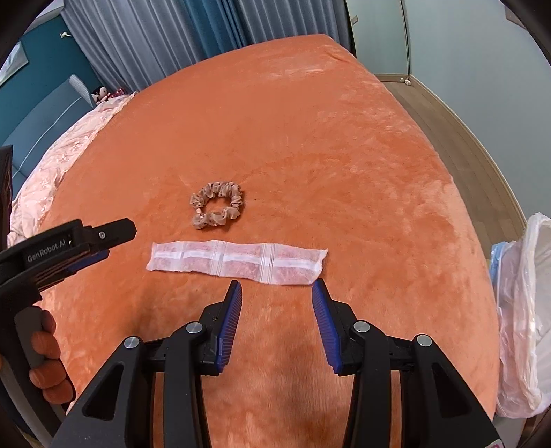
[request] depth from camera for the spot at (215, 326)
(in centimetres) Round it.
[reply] 8 centimetres
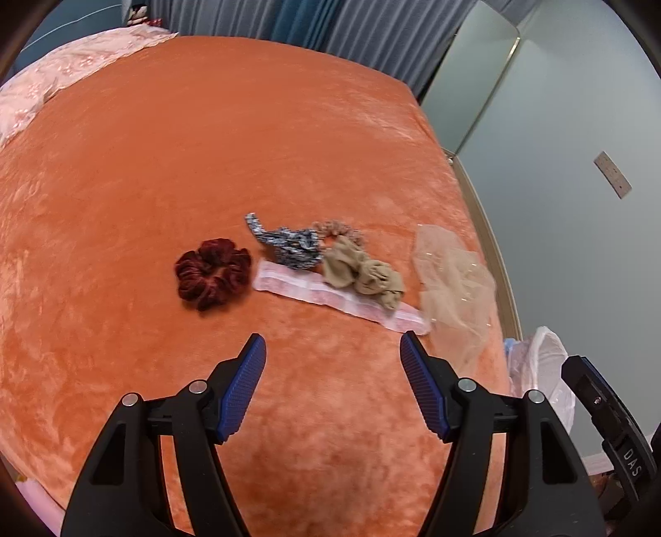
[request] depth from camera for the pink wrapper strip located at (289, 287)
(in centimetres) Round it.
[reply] 28 centimetres
